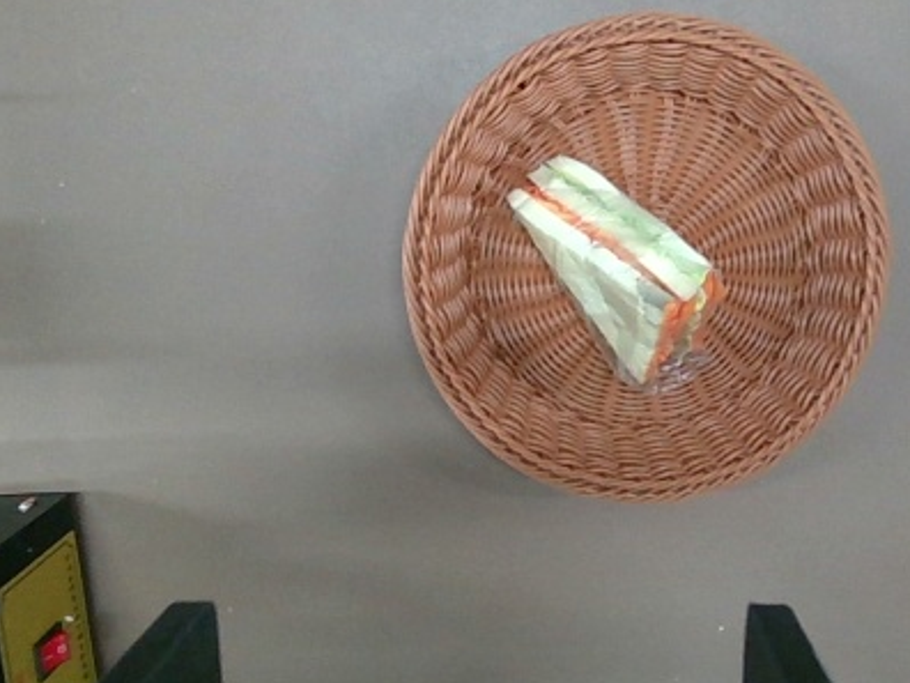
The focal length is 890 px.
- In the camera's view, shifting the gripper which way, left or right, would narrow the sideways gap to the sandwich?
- right
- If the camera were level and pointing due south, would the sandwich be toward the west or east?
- west
